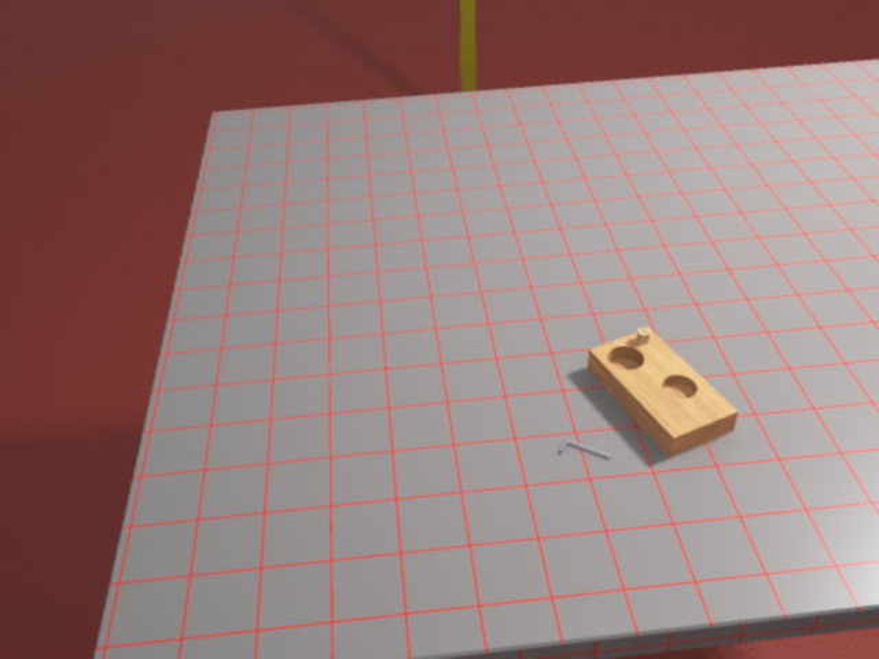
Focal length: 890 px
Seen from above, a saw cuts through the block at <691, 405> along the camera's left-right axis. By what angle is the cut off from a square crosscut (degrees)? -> 24
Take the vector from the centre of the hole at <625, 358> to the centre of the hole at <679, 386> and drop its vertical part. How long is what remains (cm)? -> 6
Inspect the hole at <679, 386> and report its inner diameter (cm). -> 3
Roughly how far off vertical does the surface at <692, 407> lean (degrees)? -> 90
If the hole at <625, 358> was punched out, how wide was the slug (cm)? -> 3
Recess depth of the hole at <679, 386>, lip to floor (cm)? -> 1
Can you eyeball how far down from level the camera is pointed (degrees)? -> 39
